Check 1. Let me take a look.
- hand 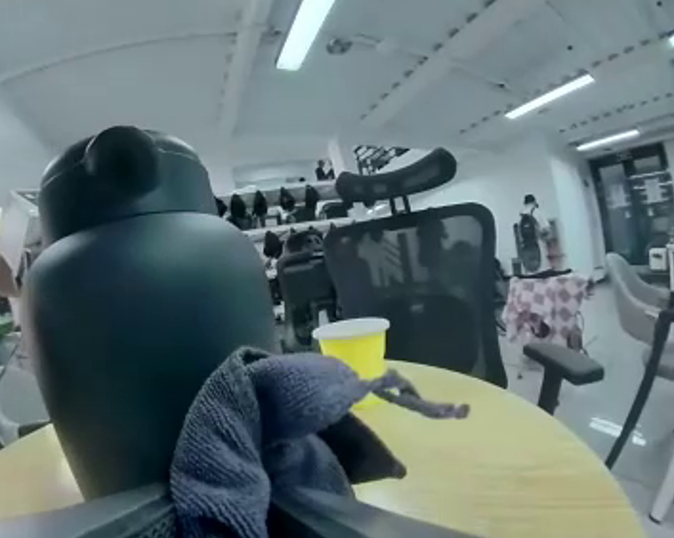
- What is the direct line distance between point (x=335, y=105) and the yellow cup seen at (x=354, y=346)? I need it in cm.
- 399 centimetres
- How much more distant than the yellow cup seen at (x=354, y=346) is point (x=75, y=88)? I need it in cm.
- 145 centimetres
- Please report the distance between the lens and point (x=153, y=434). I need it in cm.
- 8 centimetres
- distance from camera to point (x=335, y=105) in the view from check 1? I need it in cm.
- 365 centimetres
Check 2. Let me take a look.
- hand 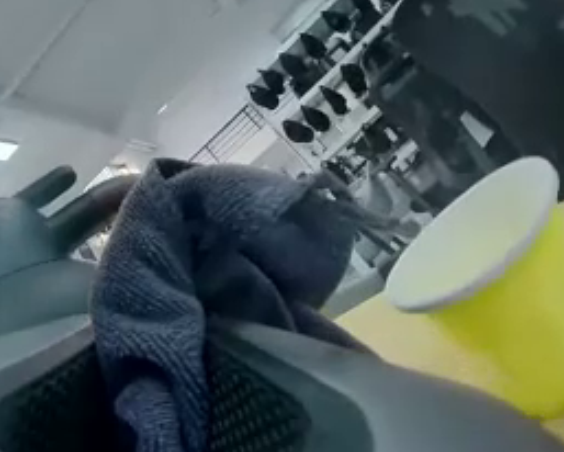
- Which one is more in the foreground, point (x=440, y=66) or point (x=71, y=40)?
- point (x=440, y=66)
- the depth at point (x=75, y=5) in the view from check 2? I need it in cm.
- 173 centimetres
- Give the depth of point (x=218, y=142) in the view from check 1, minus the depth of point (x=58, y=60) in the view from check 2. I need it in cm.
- 137 centimetres
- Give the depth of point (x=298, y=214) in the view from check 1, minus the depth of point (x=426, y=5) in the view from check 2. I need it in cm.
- 252 centimetres
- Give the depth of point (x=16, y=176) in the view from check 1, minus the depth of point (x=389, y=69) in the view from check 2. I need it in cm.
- 52 centimetres
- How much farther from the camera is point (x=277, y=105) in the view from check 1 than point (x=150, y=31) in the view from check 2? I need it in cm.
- 67 centimetres
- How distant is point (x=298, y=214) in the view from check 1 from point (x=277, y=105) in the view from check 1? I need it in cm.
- 134 centimetres
